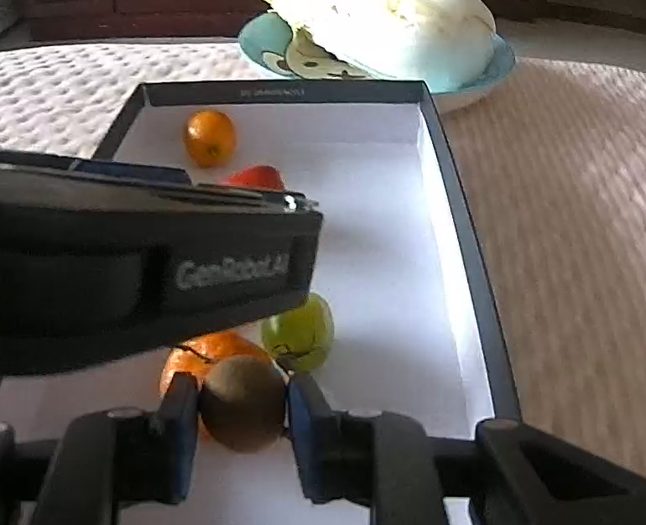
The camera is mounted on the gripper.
Ranking the brown kiwi at (242, 402) and the green fruit at (299, 334) by distance from the camera, which comes out farther? the green fruit
So how far away from us is the point at (643, 283) in this picture, in cm? 29.1 centimetres
Check whether the point at (267, 178) lies at a greater depth than the point at (174, 462). Reply YES or NO. YES
